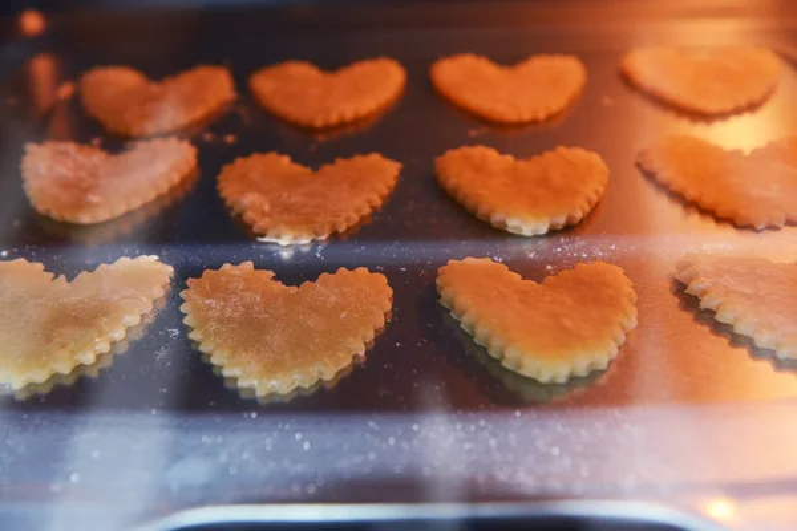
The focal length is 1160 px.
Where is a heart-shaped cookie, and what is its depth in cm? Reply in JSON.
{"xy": [284, 323], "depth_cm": 36.3}
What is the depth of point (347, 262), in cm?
39.3
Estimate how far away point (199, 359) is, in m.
0.361
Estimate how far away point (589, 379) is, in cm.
34.9
